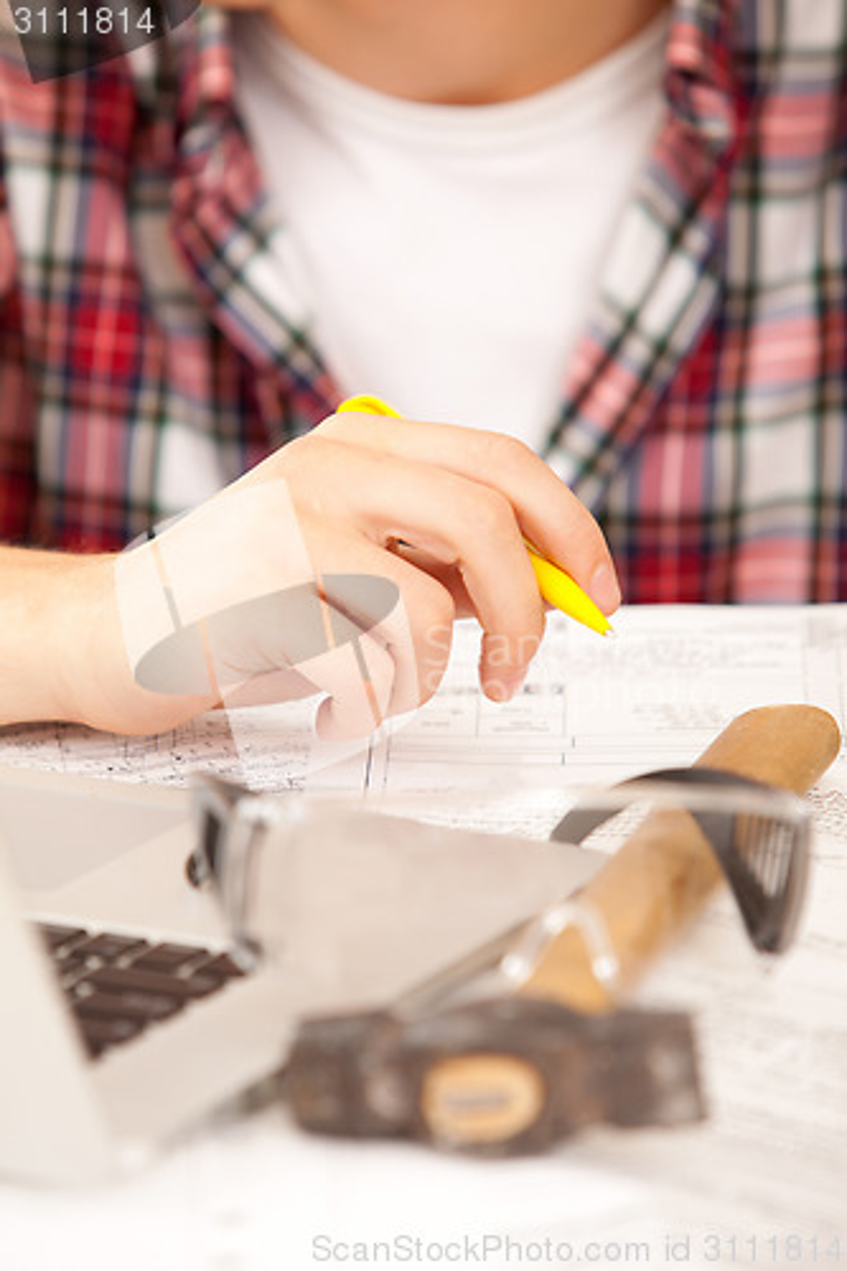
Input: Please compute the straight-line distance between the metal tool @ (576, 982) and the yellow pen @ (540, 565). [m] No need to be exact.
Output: 0.29 meters
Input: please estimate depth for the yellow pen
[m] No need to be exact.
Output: 0.90 meters
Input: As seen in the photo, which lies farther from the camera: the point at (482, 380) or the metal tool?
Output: The point at (482, 380)
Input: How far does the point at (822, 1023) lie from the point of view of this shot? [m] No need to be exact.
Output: 0.70 meters
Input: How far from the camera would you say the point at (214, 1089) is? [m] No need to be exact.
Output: 0.63 meters
